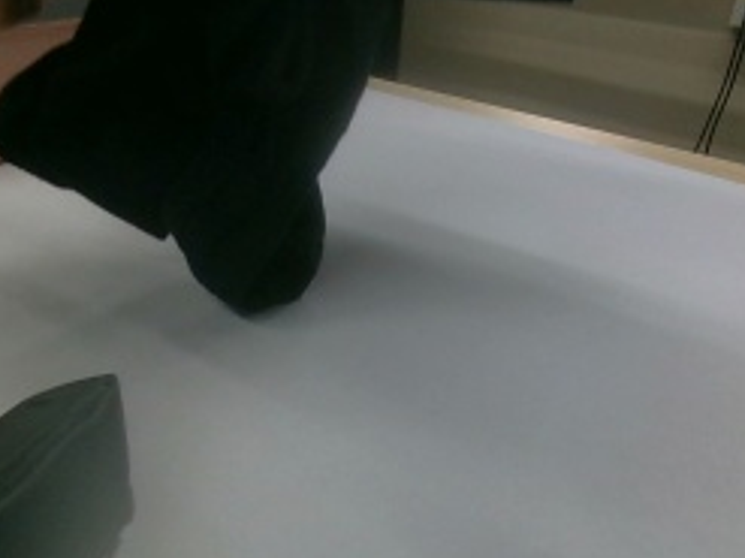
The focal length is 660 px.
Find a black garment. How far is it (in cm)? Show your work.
Pixel: (179, 116)
Opposite edges: (31, 69), (329, 155)
Span in pixels = √((329 - 31)² + (155 - 69)²) = 310 px
Actual span ≈ 10.5 cm
Depth = focal length · actual span / span in pixels = 660 · 10.5 / 310 = 22.4 cm
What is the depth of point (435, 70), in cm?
168.5
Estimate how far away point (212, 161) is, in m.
0.220
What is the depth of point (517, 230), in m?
0.336
